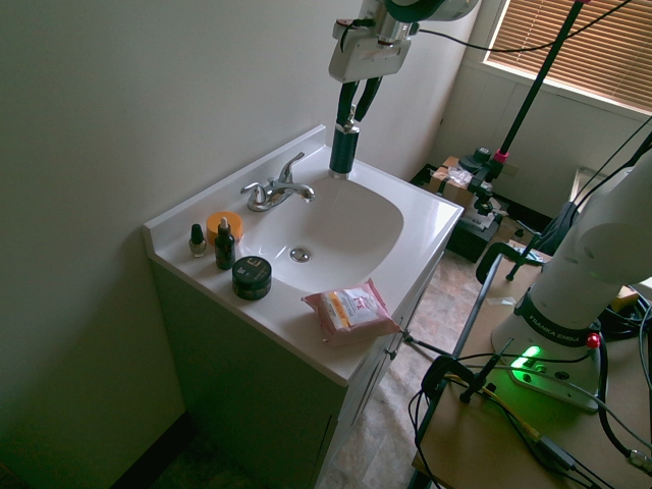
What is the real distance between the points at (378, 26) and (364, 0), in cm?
5.3
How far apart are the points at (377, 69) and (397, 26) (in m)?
0.09
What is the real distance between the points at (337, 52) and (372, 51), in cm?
7.4
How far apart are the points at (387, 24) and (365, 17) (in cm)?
4.1
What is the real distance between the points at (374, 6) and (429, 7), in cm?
15.0
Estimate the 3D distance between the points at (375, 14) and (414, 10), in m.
0.14
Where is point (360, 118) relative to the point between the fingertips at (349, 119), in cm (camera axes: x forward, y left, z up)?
0.8, -2.2, 0.4
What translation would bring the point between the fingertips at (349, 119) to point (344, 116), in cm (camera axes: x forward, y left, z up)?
-3.0, 1.2, -0.3
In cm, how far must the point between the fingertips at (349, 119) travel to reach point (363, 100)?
4.6
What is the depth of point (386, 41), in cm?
70.3
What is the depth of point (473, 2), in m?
0.62
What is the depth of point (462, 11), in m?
0.62
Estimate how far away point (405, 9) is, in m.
0.55
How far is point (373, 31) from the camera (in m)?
0.68
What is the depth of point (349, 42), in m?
0.66
